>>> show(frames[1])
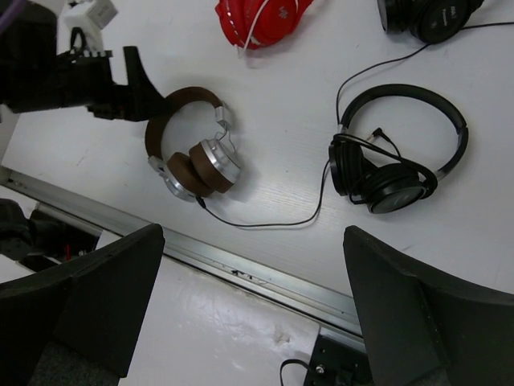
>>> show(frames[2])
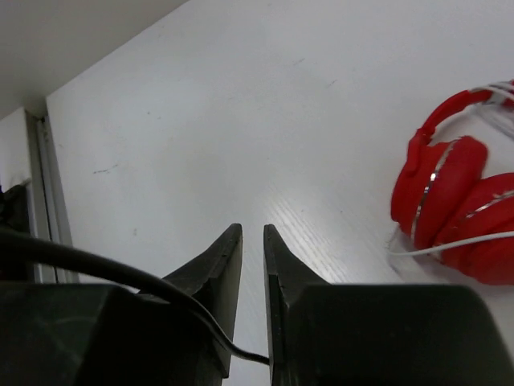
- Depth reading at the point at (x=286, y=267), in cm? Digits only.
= 9.1
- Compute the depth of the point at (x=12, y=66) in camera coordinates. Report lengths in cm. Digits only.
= 52.8
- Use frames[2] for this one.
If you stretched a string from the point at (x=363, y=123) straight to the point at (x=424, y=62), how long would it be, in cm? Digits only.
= 10.5
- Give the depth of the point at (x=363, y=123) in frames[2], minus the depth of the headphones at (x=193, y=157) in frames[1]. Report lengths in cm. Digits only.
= -9.3
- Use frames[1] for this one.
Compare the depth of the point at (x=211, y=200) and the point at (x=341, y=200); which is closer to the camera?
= point at (x=341, y=200)
